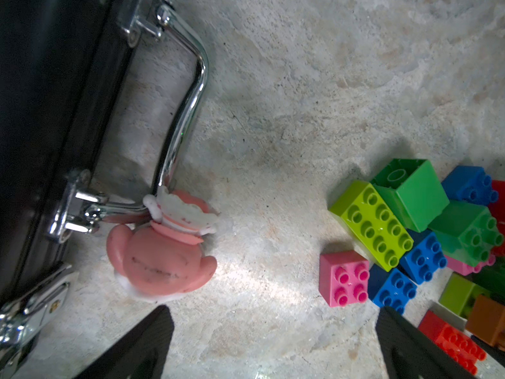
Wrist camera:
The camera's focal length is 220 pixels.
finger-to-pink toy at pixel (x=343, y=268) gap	8 cm
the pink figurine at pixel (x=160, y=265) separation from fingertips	6 cm
